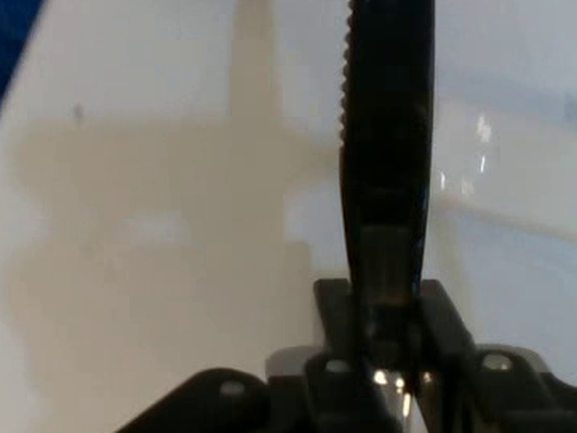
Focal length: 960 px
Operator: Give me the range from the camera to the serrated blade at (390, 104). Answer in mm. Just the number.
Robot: 159
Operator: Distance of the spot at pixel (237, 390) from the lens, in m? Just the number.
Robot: 0.136
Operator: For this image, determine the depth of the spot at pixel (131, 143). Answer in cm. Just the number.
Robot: 33.2
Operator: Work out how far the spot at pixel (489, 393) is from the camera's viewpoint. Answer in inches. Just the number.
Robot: 5.2
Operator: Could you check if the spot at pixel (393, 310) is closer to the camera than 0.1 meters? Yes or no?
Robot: No.
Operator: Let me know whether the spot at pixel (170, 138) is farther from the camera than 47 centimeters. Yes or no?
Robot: No.
